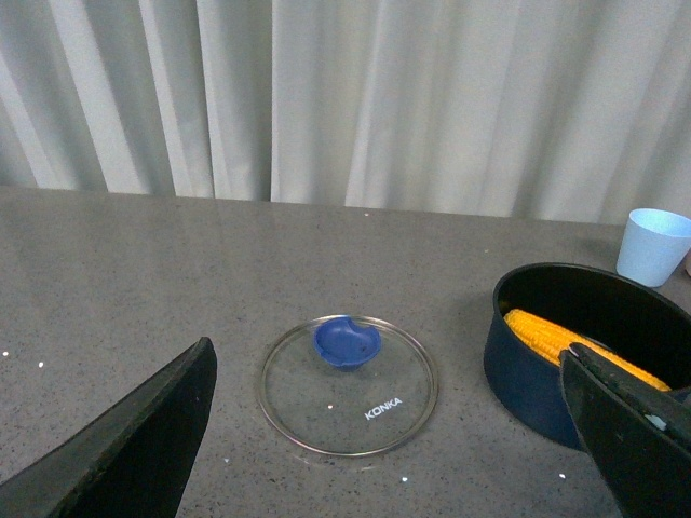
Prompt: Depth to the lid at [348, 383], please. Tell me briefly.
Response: Estimated at 16.0 in.

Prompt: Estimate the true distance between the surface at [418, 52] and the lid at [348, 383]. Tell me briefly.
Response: Just about 18.8 in.

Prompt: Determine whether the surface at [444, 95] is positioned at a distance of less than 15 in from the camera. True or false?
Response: false

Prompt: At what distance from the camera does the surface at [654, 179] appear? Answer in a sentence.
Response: The surface at [654, 179] sits about 27.3 in away.

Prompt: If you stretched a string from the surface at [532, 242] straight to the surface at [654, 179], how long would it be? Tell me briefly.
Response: Roughly 9.7 in.

